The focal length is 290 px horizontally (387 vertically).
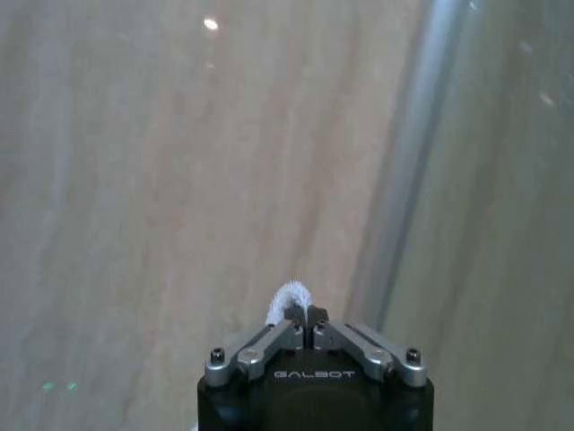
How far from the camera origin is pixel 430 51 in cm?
32.1

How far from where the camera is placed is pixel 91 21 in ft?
0.858

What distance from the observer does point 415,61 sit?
32.1cm

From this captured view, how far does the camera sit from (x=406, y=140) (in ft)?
1.069

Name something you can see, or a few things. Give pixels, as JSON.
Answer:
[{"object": "towel", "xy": [289, 299]}]

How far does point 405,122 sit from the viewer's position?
32.4cm
